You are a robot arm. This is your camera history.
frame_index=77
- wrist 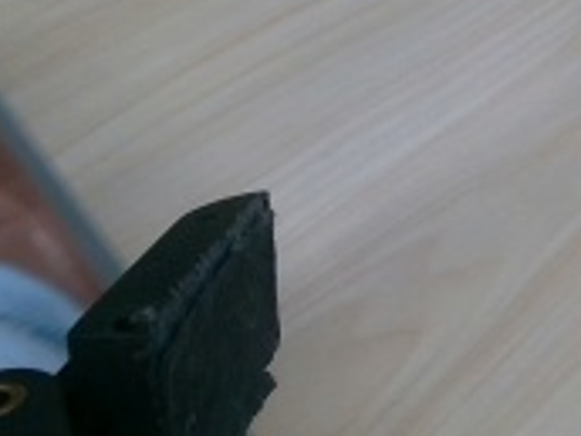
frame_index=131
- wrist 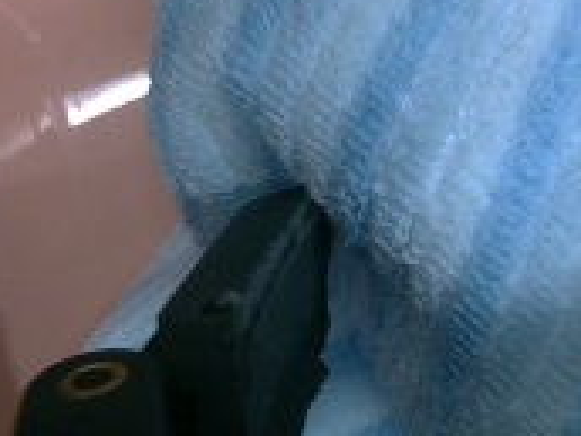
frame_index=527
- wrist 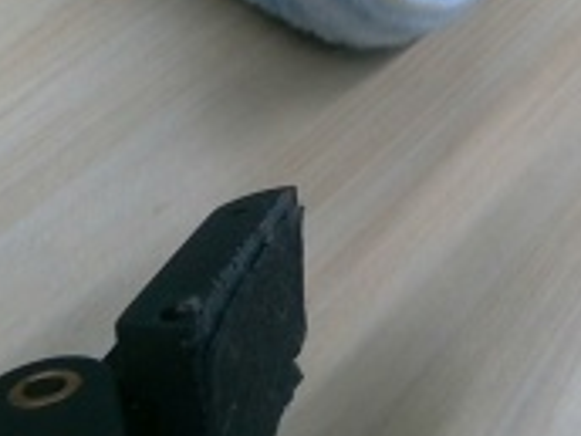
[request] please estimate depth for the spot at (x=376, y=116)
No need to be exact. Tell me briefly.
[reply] Maybe 18 centimeters.
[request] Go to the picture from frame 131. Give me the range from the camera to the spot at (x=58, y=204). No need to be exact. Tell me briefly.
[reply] Around 18 centimeters.
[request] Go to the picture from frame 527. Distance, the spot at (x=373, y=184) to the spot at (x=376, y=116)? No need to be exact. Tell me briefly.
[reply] 2 centimeters
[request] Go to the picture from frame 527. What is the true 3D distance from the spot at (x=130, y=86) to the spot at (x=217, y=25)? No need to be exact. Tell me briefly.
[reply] Best guess: 3 centimeters.
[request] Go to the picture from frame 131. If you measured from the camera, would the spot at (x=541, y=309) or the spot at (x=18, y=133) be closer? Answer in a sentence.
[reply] The spot at (x=541, y=309) is the nearer one.
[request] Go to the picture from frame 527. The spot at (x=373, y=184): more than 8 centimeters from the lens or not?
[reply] Yes
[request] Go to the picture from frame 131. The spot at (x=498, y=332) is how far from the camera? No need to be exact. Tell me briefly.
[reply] Approximately 8 centimeters.
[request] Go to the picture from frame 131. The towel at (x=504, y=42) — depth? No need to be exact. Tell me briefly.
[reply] 10 centimeters, roughly.
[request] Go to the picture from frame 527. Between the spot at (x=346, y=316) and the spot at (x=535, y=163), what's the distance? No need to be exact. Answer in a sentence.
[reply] I'd say 6 centimeters.
